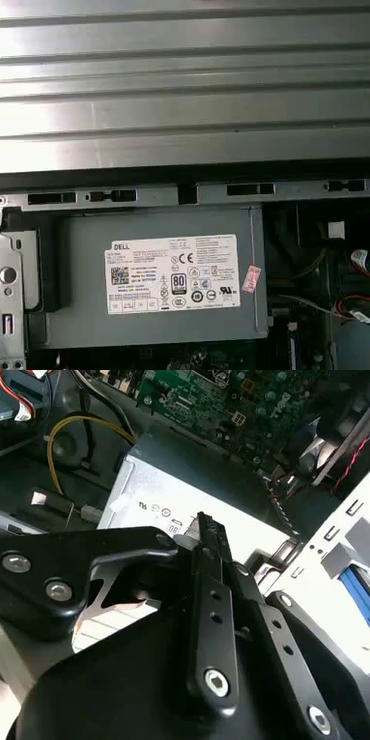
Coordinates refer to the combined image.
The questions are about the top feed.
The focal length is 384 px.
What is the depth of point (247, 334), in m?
0.222
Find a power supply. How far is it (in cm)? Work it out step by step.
Position in the image: (164, 273)
Edges: (39, 282), (260, 271)
Size in pixels = sqrt((260 - 39)^2 + (282 - 271)^2) = 221 px
Real size: about 12.5 cm
Distance = focal length * real size / size in pixels = 384 * 12.5 / 221 = 21.7 cm
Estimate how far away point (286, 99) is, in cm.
38.4
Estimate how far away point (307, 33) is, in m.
0.386
